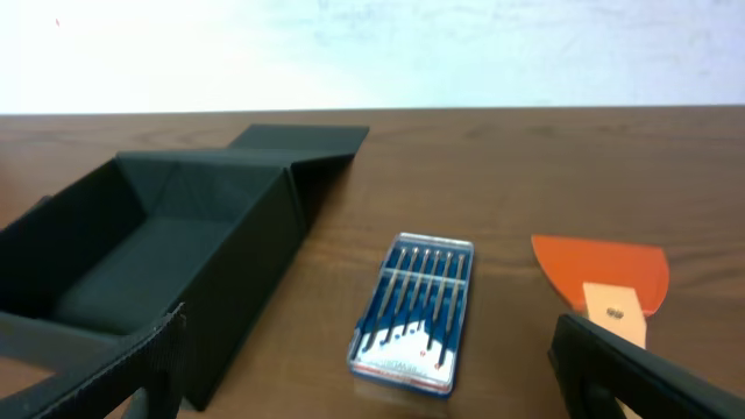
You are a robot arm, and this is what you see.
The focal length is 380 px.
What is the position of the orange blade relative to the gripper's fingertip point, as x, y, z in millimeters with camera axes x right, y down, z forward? (167, 8, 206)
